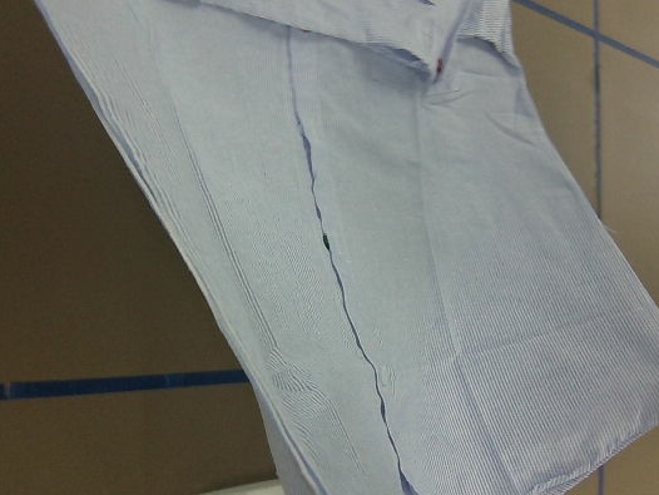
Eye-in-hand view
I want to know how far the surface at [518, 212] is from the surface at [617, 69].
Just about 0.394 m.
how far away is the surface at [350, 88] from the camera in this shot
It's about 0.462 m away.
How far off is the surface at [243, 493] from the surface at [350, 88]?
It's about 0.313 m.
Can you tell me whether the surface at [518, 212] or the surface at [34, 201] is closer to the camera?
The surface at [34, 201], I think.
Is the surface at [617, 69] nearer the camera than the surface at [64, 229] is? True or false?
false
